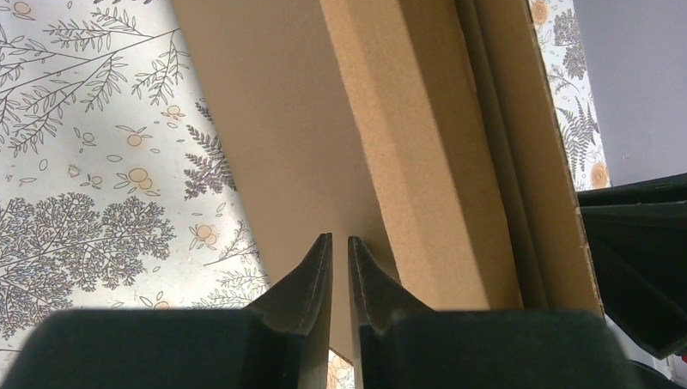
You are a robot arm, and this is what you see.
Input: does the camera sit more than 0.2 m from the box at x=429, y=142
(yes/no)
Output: no
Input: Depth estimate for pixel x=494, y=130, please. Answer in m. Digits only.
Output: 0.160
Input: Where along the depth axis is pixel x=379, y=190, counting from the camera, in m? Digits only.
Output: 0.128
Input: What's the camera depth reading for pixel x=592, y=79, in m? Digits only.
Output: 0.503
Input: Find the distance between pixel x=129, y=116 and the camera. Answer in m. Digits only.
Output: 0.254
